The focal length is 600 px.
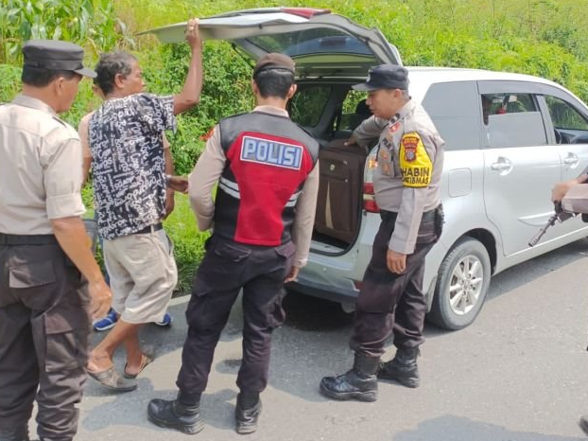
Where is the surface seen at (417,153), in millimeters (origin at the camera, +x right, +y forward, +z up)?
(634, 3028, 343)

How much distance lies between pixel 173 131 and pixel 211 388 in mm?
1439

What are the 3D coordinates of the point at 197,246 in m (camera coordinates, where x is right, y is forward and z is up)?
(-0.76, 4.81, -0.20)

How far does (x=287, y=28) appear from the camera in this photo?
3.19m

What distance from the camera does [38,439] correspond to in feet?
9.33

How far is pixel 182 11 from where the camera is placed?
927cm

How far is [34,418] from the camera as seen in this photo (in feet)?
10.3

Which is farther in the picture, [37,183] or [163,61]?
[163,61]

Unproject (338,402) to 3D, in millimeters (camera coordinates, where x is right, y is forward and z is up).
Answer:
(248, 3312, -990)

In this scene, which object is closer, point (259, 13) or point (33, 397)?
point (33, 397)

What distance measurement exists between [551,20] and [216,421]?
1468 cm

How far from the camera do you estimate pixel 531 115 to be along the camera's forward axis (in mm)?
4538

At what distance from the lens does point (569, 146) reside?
480 cm

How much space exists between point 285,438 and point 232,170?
133cm

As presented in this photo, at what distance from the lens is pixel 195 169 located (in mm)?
2879

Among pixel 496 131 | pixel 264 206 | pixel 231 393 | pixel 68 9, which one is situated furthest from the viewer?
pixel 68 9

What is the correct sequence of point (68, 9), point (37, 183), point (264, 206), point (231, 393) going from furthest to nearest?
1. point (68, 9)
2. point (231, 393)
3. point (264, 206)
4. point (37, 183)

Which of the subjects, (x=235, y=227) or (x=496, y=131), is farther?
(x=496, y=131)

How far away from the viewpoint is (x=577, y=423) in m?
3.12

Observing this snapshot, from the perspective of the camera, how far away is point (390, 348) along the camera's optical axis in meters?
3.97

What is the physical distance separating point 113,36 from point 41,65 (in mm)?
4304

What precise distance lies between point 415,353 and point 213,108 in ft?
13.0

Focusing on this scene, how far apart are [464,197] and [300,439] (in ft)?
5.98
